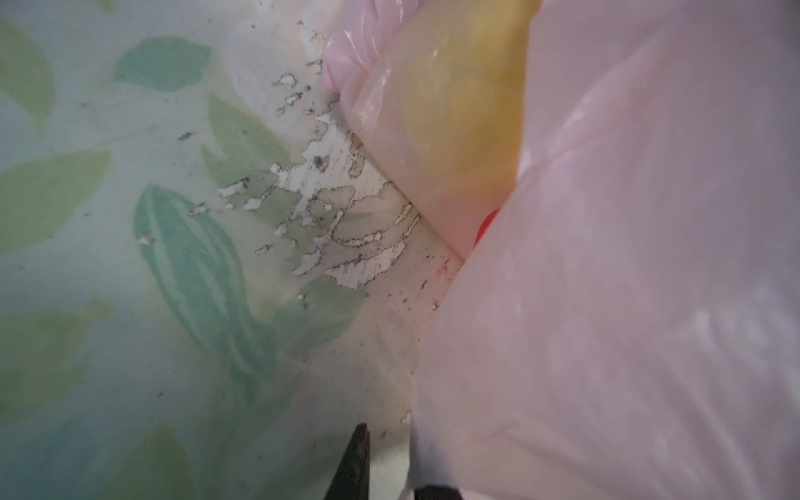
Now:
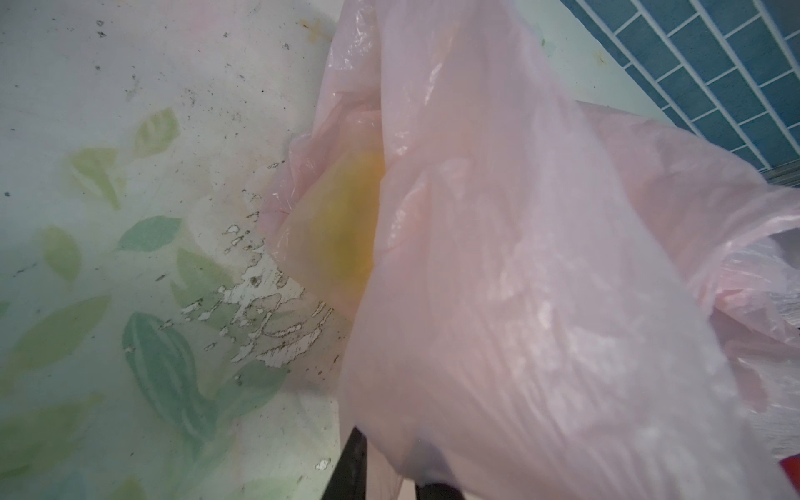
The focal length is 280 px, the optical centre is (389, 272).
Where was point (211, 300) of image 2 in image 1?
[261, 182]
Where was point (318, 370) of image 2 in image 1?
[404, 296]
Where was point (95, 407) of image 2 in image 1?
[99, 322]
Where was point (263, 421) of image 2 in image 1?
[337, 359]
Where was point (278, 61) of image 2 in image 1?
out of view
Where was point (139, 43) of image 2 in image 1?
out of view
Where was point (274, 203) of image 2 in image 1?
[345, 51]
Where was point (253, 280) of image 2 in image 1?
[317, 161]
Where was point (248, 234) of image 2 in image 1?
[309, 92]
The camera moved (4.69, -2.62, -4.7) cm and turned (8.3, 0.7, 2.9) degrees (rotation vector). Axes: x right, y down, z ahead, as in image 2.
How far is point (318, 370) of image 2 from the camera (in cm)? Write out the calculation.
In image 1: (404, 296)
Lens distortion: small
Without the rotation = (404, 296) rotated by (-8.3, -0.7, -2.9) degrees = (403, 337)
Disparity in x = 403 - 318 = 85 px
Pixels from centre = 403 - 389 = 14 px
Depth = (focal length * move right - pixels from centre * move ahead) / disparity = (280 * 4.69 - 14 * (-4.7)) / 85 = (1313.2 - (-65.8)) / 85 = 1379 / 85 = 16.2 cm
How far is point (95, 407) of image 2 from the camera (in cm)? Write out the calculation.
In image 1: (99, 322)
Lens distortion: small, but non-square pixels can throw off triangulation
Depth by eye ≈ 12.2 cm
